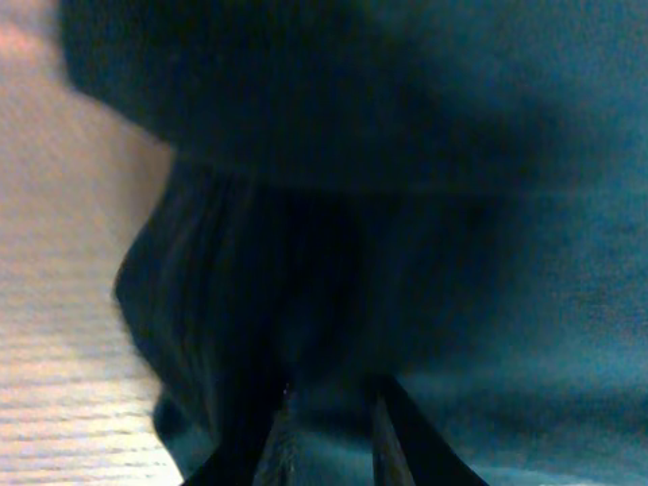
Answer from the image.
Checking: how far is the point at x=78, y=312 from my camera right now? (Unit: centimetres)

10.3 centimetres.

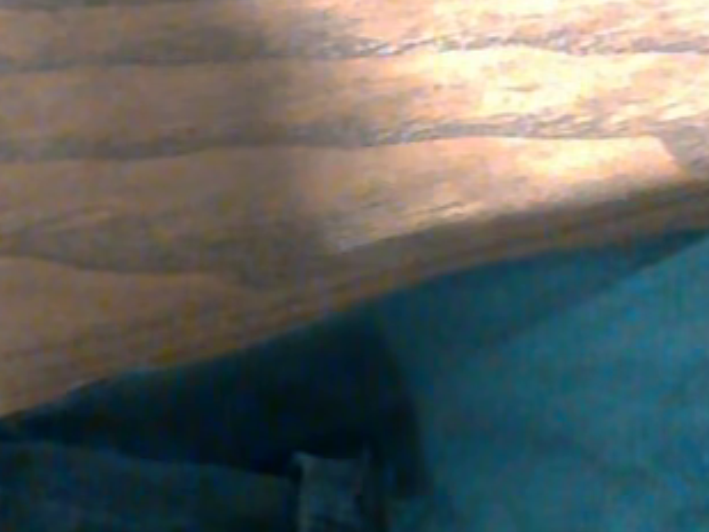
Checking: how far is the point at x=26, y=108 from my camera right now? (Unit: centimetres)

11.4 centimetres.

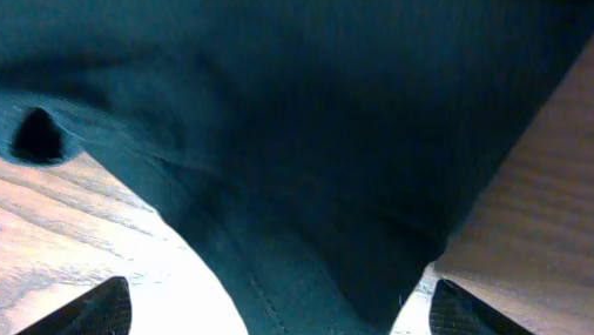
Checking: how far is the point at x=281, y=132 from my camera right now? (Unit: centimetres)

10.5 centimetres.

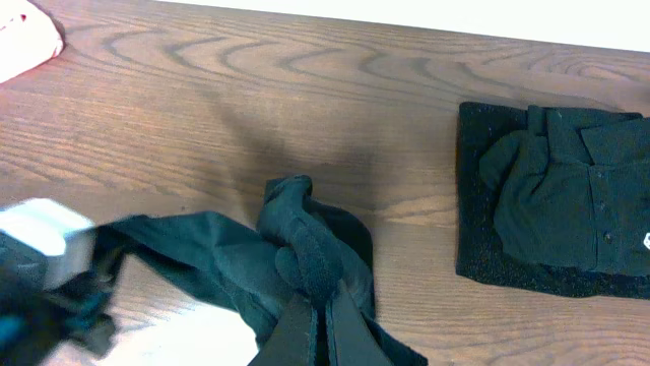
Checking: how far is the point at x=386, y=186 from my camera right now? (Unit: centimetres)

50.4 centimetres.

